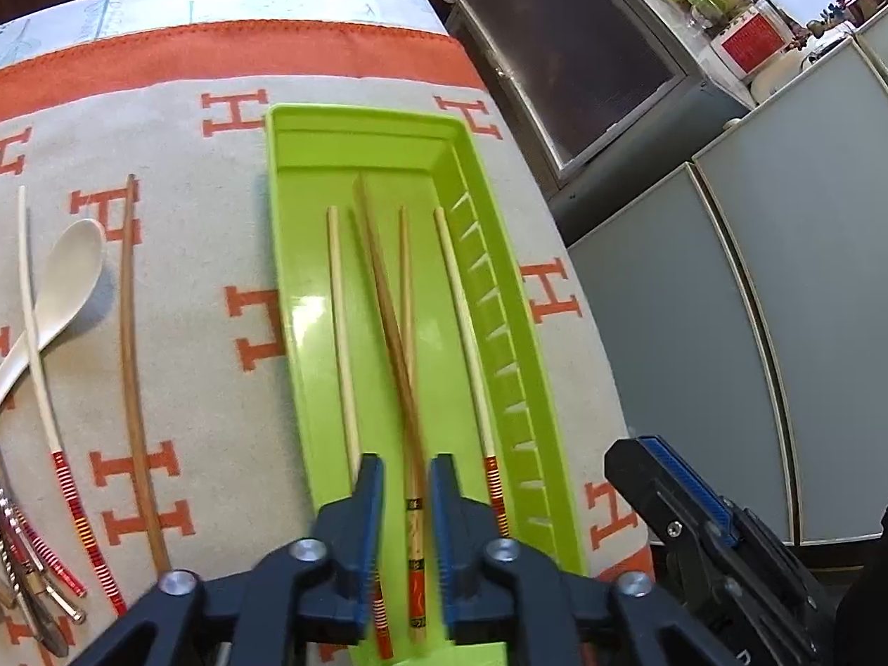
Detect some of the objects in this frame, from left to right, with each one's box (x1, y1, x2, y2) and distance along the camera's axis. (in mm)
wooden chopstick: [17, 186, 127, 615]; 144 mm
wooden chopstick: [327, 206, 393, 661]; 209 mm
wooden chopstick: [355, 174, 425, 474]; 216 mm
wooden chopstick: [399, 206, 426, 642]; 208 mm
wooden chopstick: [435, 207, 510, 537]; 240 mm

